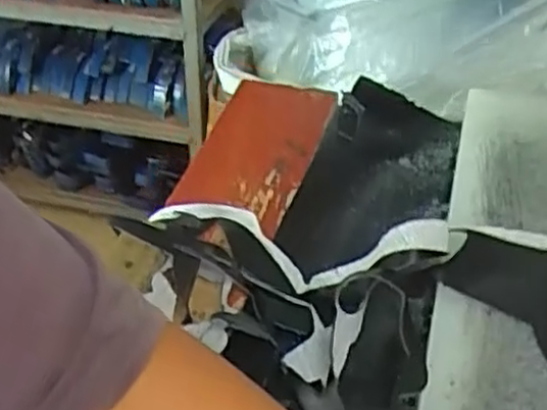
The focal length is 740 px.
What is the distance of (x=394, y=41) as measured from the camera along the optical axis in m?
0.938

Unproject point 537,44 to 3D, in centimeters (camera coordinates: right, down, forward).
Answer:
(28.9, -17.6, 82.2)

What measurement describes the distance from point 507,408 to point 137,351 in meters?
0.261

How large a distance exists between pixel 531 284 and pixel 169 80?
1.250 m

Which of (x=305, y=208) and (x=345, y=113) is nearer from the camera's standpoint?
(x=305, y=208)

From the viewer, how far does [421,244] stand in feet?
1.729

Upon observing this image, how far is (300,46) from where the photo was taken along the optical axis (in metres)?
1.060

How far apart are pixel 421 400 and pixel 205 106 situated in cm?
120.8

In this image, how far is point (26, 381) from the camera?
29.3 centimetres

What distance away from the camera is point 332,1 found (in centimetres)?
148.9

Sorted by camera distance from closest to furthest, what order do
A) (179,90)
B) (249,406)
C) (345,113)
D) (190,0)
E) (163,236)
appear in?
(249,406), (163,236), (345,113), (190,0), (179,90)

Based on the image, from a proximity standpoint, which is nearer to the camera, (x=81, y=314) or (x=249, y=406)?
(x=81, y=314)

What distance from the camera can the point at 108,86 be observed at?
5.729ft

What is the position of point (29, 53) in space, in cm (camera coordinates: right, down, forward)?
(-57.0, -35.4, 171.8)

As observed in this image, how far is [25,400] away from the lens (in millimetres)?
294

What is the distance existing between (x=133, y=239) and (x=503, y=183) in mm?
320

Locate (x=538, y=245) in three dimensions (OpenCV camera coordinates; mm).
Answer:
(206, 31, 584)

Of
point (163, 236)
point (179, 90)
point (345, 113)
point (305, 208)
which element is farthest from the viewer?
point (179, 90)

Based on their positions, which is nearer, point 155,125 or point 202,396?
point 202,396

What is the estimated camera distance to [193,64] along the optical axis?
160.0cm

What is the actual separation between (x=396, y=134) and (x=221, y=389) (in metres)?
0.460

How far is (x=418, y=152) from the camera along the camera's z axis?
28.95 inches

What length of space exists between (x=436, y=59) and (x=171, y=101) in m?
0.888
